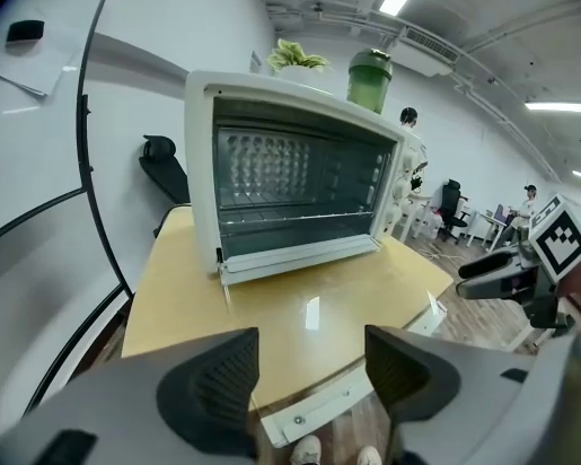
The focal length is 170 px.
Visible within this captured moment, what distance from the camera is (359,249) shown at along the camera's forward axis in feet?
1.081

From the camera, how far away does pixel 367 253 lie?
14.10 inches

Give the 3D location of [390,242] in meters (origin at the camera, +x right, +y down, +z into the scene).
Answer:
(0.278, 0.024, 0.423)

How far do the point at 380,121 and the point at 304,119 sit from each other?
12.7 centimetres

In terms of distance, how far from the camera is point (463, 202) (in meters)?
2.370

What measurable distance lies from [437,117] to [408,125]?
181.7 centimetres

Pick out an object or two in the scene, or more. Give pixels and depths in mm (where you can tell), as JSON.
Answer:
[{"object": "handle bar", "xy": [317, 408]}, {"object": "oven", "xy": [291, 185], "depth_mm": 497}]

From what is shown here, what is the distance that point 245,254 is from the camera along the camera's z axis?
26.6cm

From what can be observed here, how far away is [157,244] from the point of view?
328 mm

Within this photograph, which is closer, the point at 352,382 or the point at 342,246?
the point at 352,382

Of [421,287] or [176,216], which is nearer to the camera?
[421,287]

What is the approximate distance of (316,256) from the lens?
29.5cm

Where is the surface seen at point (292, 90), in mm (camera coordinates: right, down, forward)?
(-1, -165, 168)

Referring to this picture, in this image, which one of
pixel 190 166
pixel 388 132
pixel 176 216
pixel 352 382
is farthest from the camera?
pixel 176 216

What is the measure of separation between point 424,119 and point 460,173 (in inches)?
52.63

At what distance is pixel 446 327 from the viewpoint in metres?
0.852

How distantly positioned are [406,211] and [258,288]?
3041mm

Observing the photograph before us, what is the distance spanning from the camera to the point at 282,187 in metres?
0.490
